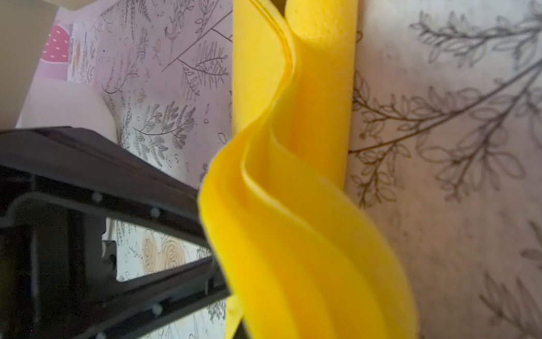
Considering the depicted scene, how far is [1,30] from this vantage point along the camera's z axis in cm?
10.8

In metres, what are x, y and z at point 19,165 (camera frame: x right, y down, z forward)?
(-0.063, -0.002, 0.092)

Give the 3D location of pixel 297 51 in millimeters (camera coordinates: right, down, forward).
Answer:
(7, -28, 85)

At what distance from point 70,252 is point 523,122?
0.410ft

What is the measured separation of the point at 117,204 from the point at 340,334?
0.067 meters

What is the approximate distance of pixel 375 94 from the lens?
0.279 ft

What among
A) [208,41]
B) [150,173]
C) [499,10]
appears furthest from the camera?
[208,41]

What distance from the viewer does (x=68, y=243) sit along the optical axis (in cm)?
11.4

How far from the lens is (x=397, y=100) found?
0.080 m

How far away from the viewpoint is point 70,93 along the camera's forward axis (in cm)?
29.9

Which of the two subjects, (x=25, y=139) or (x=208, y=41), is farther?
(x=208, y=41)

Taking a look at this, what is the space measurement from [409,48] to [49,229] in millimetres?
107

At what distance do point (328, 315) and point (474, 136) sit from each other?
4.2cm

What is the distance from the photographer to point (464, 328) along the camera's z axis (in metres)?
0.072

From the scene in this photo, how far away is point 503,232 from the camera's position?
64 mm

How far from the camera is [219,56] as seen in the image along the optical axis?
0.499 feet

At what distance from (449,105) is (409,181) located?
0.019 meters

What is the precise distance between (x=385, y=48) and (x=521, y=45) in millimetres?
30

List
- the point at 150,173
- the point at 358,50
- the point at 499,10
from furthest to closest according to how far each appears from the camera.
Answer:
the point at 150,173 > the point at 358,50 > the point at 499,10

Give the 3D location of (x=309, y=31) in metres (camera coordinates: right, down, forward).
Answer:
(0.010, -0.033, 0.084)

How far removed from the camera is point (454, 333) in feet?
0.241

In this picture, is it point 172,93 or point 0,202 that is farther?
point 172,93

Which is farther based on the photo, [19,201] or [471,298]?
[19,201]
